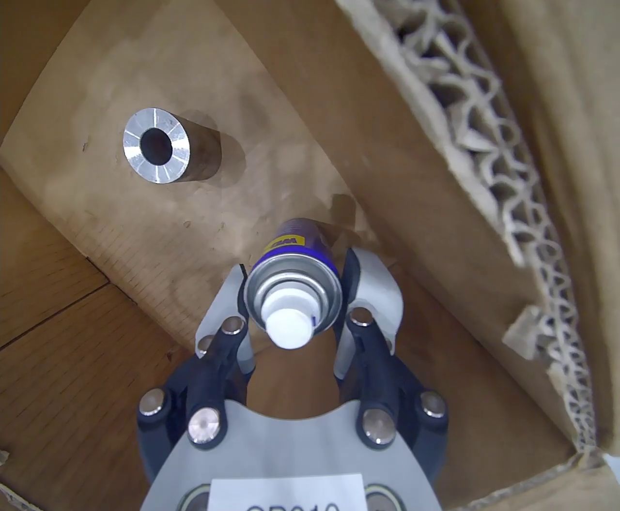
What's the z-distance of the surface at 116,102 from the camera? Measure in mm.
160
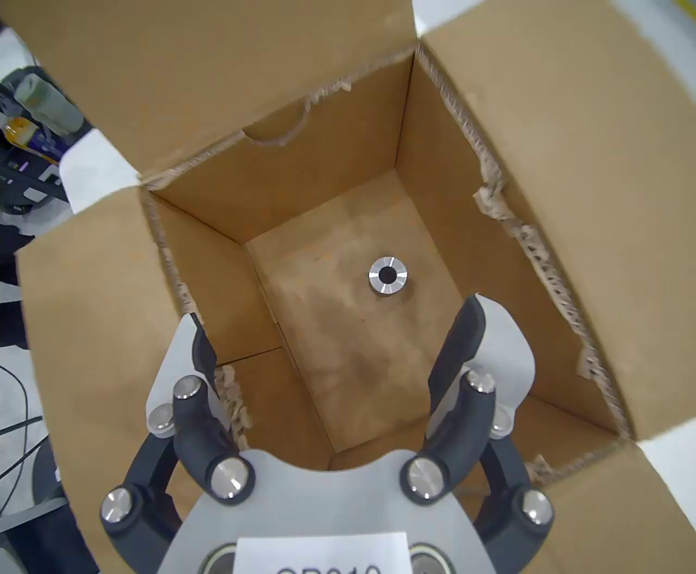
What's the z-distance of the surface at 156,203 from the camera? Measure in mm.
199
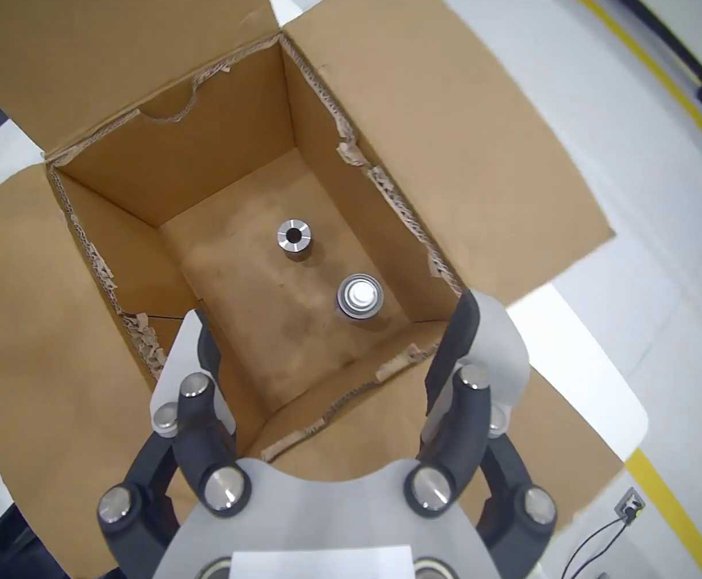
What's the z-distance of the surface at 181,10 from the camera? Measure in mm.
187
